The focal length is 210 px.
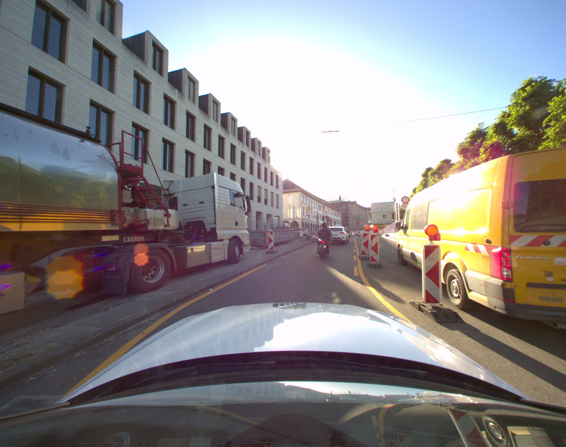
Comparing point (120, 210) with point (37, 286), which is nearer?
point (37, 286)

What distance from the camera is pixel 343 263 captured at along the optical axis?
829cm

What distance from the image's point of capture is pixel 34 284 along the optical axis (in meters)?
3.11

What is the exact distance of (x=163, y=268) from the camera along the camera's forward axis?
207 inches

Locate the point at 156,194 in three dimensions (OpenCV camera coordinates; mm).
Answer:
(-3342, -698, 5435)

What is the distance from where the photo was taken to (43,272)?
3.26m

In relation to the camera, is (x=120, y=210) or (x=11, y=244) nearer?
(x=11, y=244)

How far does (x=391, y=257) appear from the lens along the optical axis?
32.9 ft

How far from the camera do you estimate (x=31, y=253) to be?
136 inches

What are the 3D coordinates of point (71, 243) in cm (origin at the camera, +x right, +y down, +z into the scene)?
(-402, 39, 396)

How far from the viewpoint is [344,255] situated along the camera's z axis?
10758 millimetres

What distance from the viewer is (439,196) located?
15.4 feet

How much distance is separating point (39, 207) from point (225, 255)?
491 cm

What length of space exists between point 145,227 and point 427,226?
6.92 metres

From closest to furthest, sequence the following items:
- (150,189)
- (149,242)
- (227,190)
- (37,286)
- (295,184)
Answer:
(37,286)
(150,189)
(149,242)
(227,190)
(295,184)

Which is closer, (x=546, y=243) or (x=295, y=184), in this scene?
(x=546, y=243)

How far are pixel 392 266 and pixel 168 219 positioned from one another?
7420mm

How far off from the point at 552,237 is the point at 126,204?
23.9 ft

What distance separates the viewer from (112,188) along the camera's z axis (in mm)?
4335

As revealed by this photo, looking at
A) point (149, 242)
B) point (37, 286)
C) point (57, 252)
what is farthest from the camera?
point (149, 242)

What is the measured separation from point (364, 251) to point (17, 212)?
10.0 meters

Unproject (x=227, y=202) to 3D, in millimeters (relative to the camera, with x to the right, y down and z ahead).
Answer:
(-2290, -751, 8213)

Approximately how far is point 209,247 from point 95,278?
2809 millimetres
